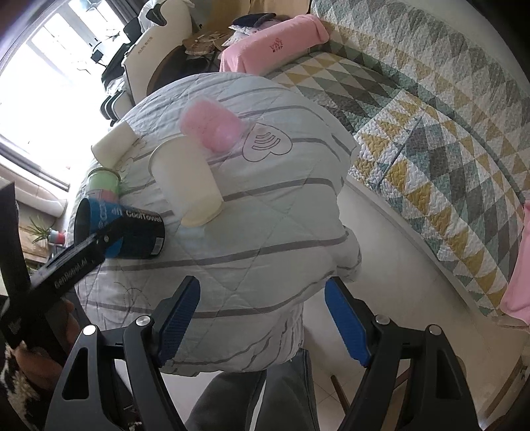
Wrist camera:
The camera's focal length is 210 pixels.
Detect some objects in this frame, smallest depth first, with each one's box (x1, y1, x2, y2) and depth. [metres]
- white cup: [148, 136, 223, 227]; 0.198 m
- blue cylindrical container: [74, 197, 165, 259]; 0.204 m
- pink plastic cup: [180, 97, 246, 153]; 0.212 m
- white cup: [91, 121, 137, 169]; 0.287 m

